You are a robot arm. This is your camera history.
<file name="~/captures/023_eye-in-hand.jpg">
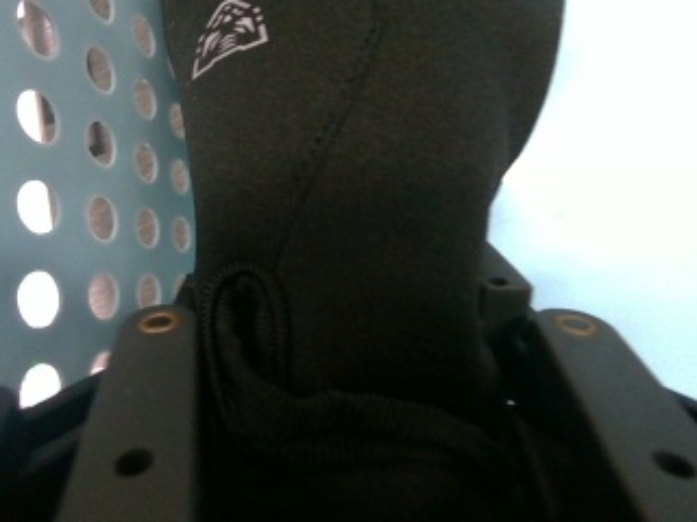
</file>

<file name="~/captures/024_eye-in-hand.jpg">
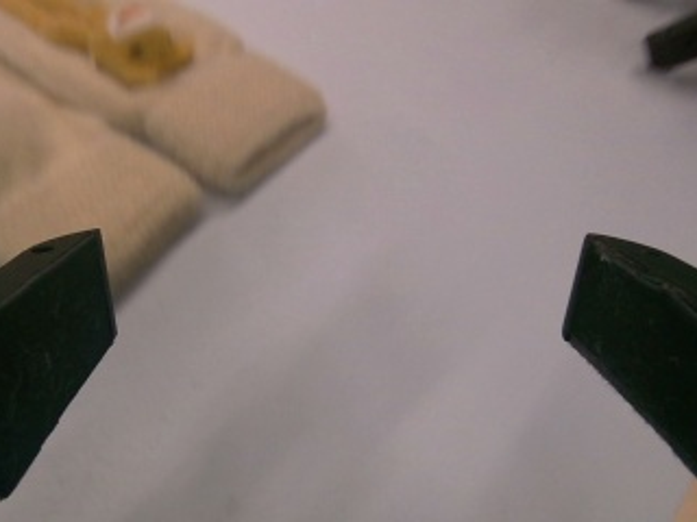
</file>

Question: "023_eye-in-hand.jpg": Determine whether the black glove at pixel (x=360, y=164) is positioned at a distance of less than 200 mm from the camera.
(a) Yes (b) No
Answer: a

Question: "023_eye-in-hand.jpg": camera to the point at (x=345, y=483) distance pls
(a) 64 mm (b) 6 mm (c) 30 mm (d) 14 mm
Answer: a

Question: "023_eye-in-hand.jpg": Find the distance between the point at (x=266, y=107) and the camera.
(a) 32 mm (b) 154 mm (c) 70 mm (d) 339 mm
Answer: c

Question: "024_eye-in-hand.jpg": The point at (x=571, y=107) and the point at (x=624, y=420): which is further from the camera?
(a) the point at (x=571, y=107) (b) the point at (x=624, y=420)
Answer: a

